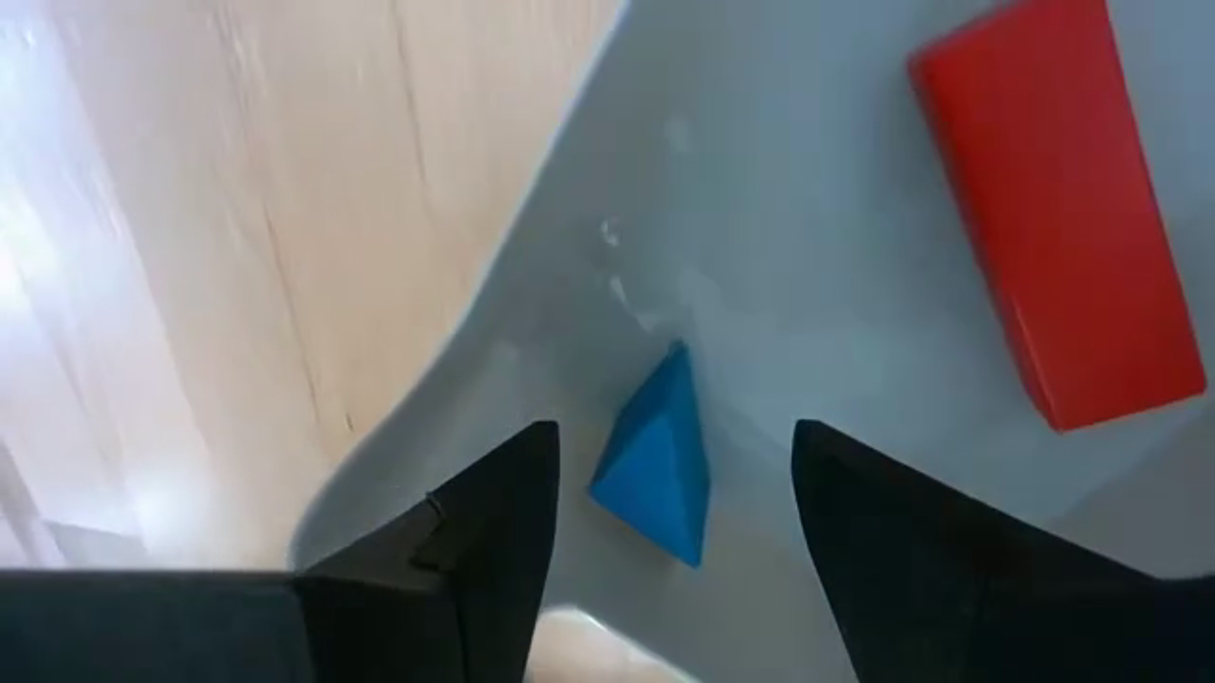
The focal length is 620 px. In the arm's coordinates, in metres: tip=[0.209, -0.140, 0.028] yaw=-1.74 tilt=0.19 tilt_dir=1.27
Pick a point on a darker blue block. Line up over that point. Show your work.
Darker blue block: at (657, 456)
Where the gripper would land: (689, 365)
Gap right in the image ~ -0.006 m
Gap up in the image ~ -0.017 m
Image right, in the arm's axes = (cos(yaw), sin(yaw)) = (cos(-1.74), sin(-1.74)) = (-0.168, -0.986)
Image up, in the arm's axes = (-sin(yaw), cos(yaw)) = (0.986, -0.168)
Move = gap right * image right + gap up * image up = -0.006 * (-0.168, -0.986) + (-0.017) * (0.986, -0.168) = (-0.016, 0.009) m
New position = tip + move = (0.209, -0.140) + (-0.016, 0.009) = (0.193, -0.131) m
Length of the move = sqrt((-0.016)**2 + 0.009**2) = 0.018 m
Lined up already (within 0.02 m)? 0.018 < 0.02, so yes
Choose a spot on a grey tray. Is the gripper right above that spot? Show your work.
Grey tray: at (798, 209)
Where the gripper would land: (689, 365)
Gap right in the image ~ 0.023 m
Gap up in the image ~ 0.038 m
Image right, in the arm's axes = (cos(yaw), sin(yaw)) = (cos(-1.74), sin(-1.74)) = (-0.168, -0.986)
Image up, in the arm's axes = (-sin(yaw), cos(yaw)) = (0.986, -0.168)
Move = gap right * image right + gap up * image up = 0.023 * (-0.168, -0.986) + 0.038 * (0.986, -0.168) = (0.034, -0.029) m
New position = tip + move = (0.209, -0.140) + (0.034, -0.029) = (0.243, -0.169) m
Length of the move = sqrt(0.034**2 + (-0.029)**2) = 0.045 m
Lined up (within 0.02 m)? 0.045 >= 0.02, so no
